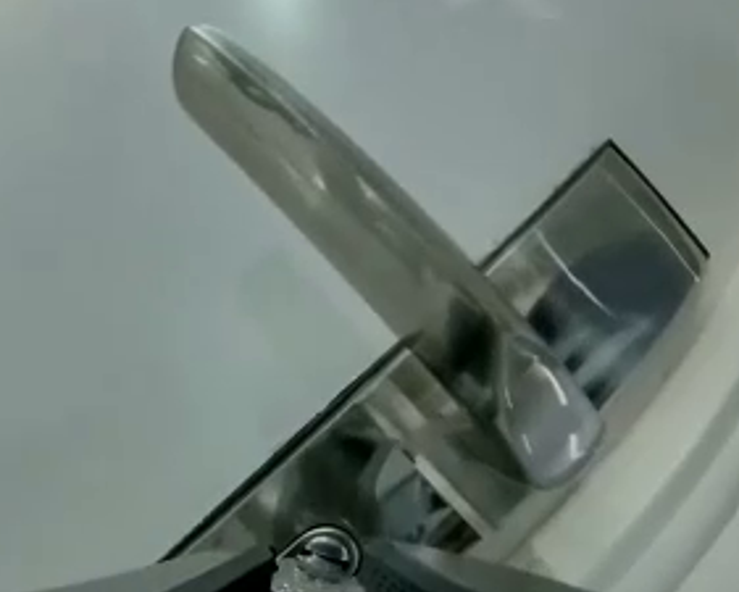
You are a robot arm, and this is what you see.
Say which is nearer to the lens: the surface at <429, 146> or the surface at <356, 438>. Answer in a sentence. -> Pretty sure it's the surface at <356, 438>.
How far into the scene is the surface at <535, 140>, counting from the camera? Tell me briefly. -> Close to 162 mm.
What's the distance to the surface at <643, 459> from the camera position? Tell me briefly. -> 118 mm or so.
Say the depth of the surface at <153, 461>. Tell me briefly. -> Around 122 mm.
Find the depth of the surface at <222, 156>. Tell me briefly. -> Depth: 152 mm.
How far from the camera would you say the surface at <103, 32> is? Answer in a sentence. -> It's about 168 mm away.
